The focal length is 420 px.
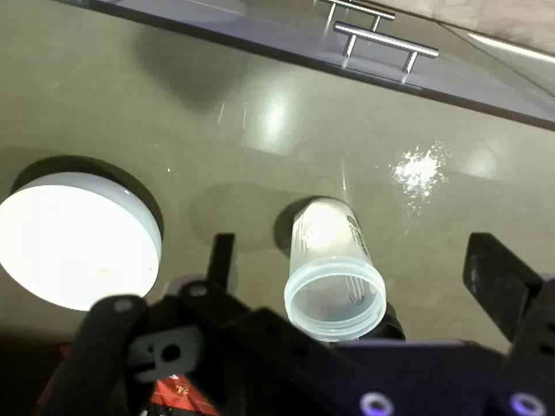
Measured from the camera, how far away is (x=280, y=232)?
1.635 ft

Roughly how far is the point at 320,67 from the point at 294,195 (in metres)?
0.140

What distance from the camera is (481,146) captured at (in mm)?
436

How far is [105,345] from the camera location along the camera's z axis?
0.305 ft

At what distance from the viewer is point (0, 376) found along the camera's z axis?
25.87 inches

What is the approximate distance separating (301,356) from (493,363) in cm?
4.2

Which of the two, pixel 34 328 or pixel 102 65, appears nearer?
pixel 102 65

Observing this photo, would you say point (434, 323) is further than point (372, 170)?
Yes

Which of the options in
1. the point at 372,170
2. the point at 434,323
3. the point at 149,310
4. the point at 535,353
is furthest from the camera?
the point at 434,323

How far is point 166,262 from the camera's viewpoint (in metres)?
0.524

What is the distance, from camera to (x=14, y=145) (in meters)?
0.437

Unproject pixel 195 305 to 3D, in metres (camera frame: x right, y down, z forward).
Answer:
(-0.021, 0.025, 0.109)

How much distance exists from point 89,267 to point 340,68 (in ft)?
1.074

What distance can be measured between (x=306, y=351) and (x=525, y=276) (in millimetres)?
81

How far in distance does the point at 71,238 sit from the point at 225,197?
0.161 m

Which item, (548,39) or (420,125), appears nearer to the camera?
(420,125)

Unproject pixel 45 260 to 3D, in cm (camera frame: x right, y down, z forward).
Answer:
(-24.0, 5.5, 43.8)

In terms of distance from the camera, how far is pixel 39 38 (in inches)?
14.89

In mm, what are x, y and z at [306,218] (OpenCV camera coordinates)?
(30, 11, 452)

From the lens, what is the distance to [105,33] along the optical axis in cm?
37.6

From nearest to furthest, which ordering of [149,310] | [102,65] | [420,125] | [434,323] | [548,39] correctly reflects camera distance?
[149,310], [102,65], [420,125], [434,323], [548,39]

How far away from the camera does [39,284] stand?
45.5 cm

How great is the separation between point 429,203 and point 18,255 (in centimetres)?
44.0
